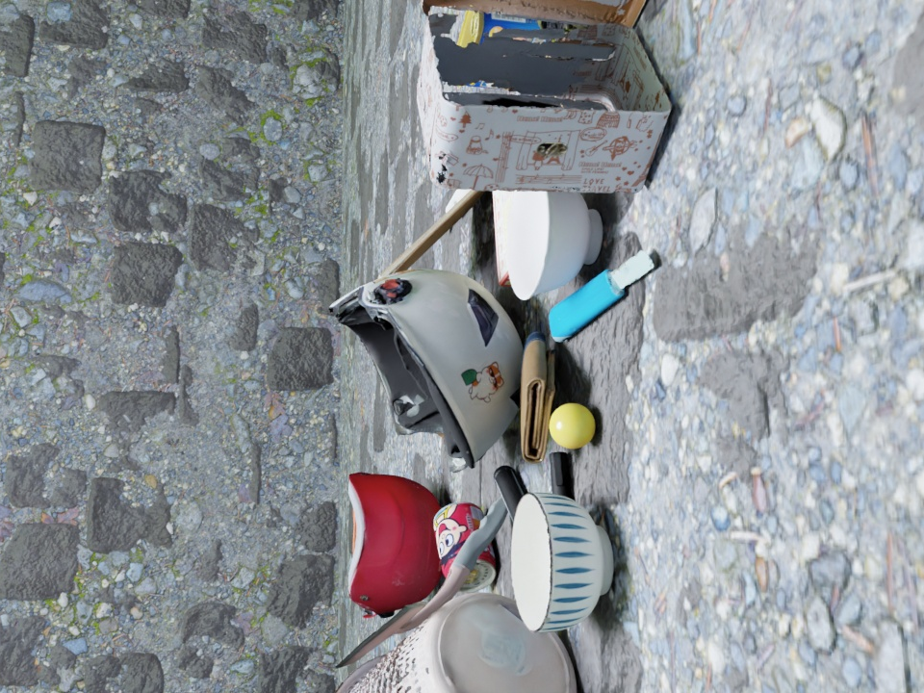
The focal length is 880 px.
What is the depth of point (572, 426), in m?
0.758
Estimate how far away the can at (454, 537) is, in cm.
108.7
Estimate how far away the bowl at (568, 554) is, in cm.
75.1
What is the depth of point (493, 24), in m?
0.924
